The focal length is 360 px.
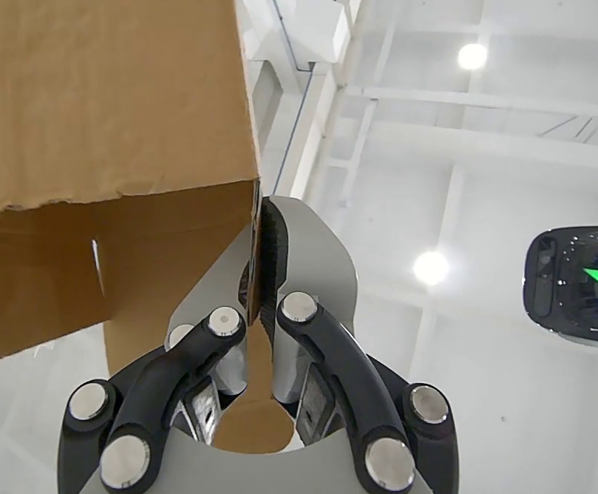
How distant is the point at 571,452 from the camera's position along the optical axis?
3.24 m

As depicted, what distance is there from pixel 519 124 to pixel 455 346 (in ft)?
7.46

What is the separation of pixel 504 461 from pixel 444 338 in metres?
1.21

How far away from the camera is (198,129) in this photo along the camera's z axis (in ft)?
0.30

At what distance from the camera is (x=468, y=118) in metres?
3.55

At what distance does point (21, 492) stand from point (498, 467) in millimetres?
4831

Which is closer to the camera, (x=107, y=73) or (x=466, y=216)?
(x=107, y=73)

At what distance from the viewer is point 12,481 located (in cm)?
359.7

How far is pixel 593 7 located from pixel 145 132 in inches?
187.08

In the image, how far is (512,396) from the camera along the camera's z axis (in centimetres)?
344.8

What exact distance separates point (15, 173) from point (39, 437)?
15.815ft

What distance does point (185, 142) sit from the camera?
92 mm

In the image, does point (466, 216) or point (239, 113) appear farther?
point (466, 216)

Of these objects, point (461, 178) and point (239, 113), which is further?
point (461, 178)

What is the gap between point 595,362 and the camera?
10.544ft

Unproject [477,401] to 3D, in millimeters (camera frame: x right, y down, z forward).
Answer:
(1694, 1507, 3559)

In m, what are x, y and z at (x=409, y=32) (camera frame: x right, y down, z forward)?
(1.202, -2.374, 3.759)

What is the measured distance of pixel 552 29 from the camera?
3.26 meters

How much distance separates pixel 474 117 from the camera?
3527 mm

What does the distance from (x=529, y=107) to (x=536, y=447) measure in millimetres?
3176

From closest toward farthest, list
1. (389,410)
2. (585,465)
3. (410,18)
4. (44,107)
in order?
(389,410) < (44,107) < (585,465) < (410,18)

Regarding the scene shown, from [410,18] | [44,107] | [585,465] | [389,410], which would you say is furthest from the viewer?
[410,18]

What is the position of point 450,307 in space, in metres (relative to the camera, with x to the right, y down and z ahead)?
(1.456, 0.605, 3.609)
